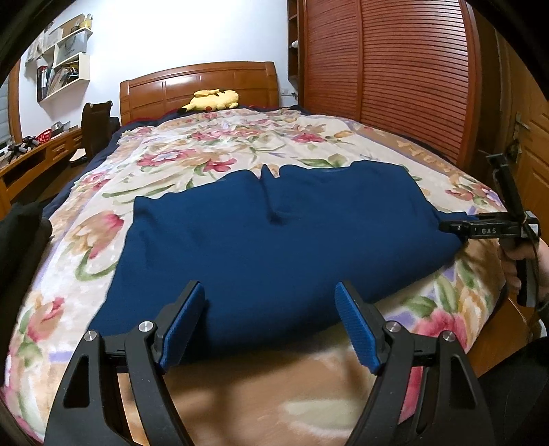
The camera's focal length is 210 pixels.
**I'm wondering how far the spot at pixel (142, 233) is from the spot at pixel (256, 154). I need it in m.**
Best guess: 0.435 m.

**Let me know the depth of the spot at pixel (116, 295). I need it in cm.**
It's roughly 12.4 cm from the lens.

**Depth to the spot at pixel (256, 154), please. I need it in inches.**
It's about 22.4 in away.

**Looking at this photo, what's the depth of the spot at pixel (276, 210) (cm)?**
Approximately 23.4 cm.

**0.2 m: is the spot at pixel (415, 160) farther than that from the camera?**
Yes

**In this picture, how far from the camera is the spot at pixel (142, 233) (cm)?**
Roughly 20.9 cm from the viewpoint.

